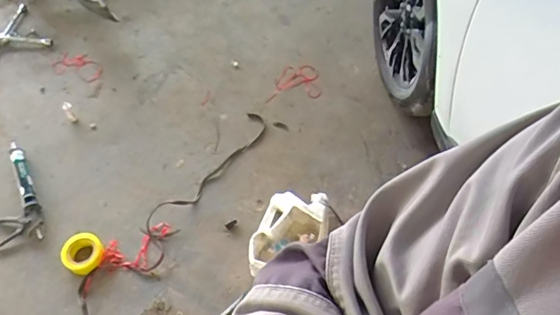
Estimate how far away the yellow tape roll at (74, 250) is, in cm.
150.9
